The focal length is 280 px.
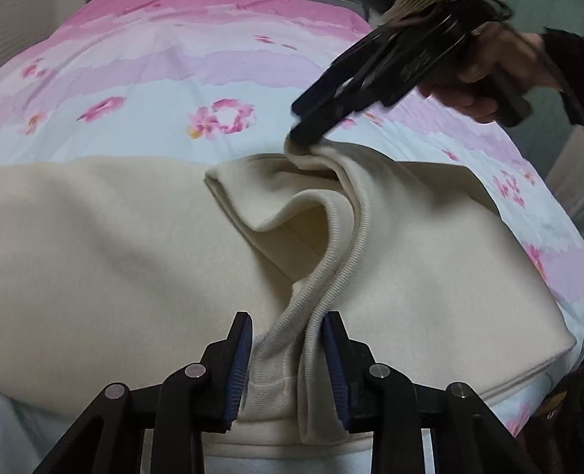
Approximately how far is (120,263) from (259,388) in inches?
4.56

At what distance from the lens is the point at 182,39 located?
42.5cm

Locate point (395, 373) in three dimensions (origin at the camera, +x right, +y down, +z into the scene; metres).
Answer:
(0.032, 0.042, 0.074)

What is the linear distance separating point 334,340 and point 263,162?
5.65 inches

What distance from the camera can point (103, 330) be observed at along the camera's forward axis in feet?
0.43

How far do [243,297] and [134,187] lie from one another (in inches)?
4.46

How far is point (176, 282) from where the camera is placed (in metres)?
0.16

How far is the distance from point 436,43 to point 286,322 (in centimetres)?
16.4

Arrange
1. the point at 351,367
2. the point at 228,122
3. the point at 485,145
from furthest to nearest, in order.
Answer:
the point at 485,145 → the point at 228,122 → the point at 351,367

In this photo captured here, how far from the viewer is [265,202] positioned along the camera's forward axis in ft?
0.60

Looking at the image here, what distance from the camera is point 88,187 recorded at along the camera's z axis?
162 mm

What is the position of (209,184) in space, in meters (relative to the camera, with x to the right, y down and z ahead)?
(-0.060, -0.038, 0.192)

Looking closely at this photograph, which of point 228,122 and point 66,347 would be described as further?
point 228,122

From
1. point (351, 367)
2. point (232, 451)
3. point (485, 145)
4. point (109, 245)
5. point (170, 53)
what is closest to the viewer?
point (351, 367)

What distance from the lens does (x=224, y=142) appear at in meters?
0.28

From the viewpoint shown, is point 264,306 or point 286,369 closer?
point 286,369

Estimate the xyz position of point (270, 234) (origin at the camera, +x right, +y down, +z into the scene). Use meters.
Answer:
(-0.014, -0.001, 0.180)

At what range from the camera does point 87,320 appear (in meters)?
0.13

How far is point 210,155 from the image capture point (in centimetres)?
26.3

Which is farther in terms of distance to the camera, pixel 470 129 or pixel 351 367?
pixel 470 129

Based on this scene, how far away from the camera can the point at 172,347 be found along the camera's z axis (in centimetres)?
13.8

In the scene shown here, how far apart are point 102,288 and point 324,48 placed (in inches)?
27.66

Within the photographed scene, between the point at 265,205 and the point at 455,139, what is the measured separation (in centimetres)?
51.6
